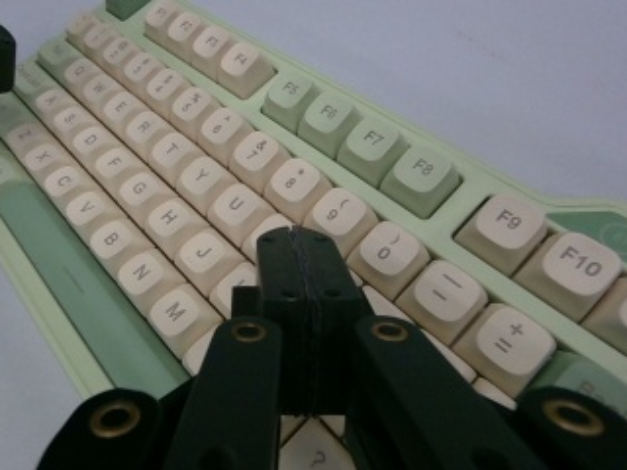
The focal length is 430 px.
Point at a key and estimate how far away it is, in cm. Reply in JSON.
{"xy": [571, 271], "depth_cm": 10.7}
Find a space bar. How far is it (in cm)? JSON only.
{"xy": [140, 367], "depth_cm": 12.4}
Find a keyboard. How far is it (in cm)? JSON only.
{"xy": [167, 143], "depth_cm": 16.3}
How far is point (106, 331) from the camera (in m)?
0.131
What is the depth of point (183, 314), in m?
0.129
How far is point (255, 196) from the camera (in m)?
0.143
